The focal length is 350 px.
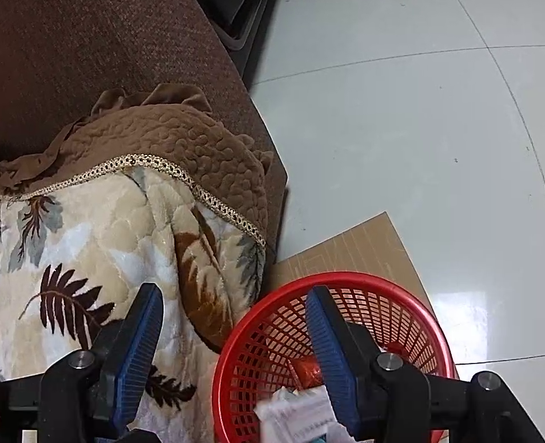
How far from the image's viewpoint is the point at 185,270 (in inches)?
12.88

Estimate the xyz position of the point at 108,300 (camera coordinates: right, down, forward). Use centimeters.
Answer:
(-13.8, 6.9, 27.0)

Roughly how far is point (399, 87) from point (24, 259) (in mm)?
873

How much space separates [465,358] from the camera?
0.479 metres

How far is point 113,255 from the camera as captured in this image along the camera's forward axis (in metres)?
0.288

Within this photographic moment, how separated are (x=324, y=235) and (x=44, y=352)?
543mm

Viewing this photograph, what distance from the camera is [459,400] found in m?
0.072

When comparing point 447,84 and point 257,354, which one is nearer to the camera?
point 257,354

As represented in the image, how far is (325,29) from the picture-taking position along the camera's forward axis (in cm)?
107.5

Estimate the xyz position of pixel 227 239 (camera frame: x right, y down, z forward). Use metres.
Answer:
(-0.048, 0.019, 0.375)

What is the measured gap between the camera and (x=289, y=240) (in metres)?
0.718

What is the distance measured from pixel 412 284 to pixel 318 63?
2.547 ft

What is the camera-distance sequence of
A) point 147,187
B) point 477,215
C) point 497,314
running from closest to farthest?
point 147,187 < point 497,314 < point 477,215

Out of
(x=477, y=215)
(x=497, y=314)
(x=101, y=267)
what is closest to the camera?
(x=101, y=267)

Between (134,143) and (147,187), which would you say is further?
(134,143)

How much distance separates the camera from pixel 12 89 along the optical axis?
400 millimetres

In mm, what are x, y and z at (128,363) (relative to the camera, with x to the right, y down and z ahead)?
(-36, 37, 79)

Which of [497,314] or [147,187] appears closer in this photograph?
[147,187]

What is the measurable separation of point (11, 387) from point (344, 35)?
119.1 cm

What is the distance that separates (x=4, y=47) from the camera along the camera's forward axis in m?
0.339

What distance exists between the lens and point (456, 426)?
0.070 m

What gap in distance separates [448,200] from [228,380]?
53.5 centimetres

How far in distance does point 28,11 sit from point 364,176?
67.3cm
